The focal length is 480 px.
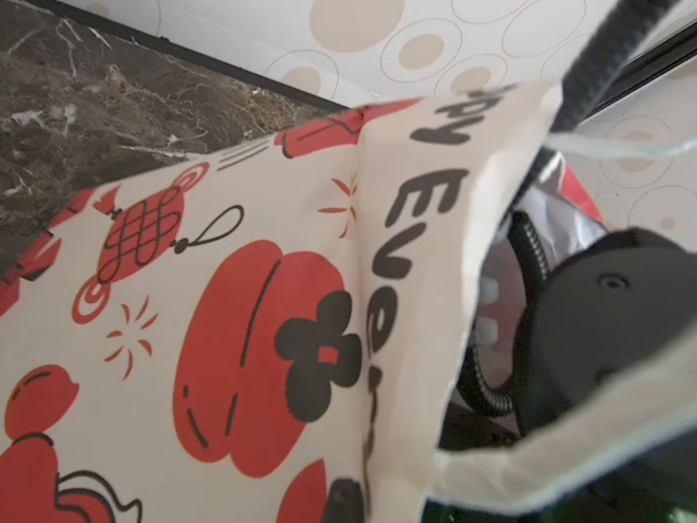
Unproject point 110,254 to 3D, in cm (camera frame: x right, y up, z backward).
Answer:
(-9.3, 0.3, -19.2)

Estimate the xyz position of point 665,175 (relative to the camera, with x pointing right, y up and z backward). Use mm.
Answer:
(465, 119, -685)

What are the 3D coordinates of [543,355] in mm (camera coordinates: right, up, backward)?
(38, -17, -95)

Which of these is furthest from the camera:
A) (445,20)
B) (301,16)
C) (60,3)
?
(445,20)

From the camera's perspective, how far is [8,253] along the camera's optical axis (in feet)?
0.996

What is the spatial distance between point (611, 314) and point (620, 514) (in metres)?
0.035

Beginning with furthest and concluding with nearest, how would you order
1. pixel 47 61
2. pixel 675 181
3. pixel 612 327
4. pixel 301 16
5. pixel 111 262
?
pixel 675 181
pixel 301 16
pixel 47 61
pixel 111 262
pixel 612 327

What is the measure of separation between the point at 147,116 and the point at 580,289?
0.386 meters

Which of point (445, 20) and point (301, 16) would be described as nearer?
point (301, 16)

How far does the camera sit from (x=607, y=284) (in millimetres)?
107

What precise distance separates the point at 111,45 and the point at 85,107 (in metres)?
0.068

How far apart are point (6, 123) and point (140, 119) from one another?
0.307 feet

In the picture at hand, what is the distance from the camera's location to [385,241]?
105 millimetres

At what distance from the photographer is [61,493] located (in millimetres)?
143

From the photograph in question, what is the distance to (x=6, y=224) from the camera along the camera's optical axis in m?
0.308

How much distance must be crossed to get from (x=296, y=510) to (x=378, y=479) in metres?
0.028

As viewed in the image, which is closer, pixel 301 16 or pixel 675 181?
pixel 301 16

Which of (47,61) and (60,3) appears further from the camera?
(60,3)

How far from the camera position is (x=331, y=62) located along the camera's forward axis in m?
0.561

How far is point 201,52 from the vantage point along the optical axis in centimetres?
48.7

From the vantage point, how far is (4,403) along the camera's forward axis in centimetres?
17.8

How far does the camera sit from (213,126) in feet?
1.460

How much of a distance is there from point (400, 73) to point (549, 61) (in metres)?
0.226
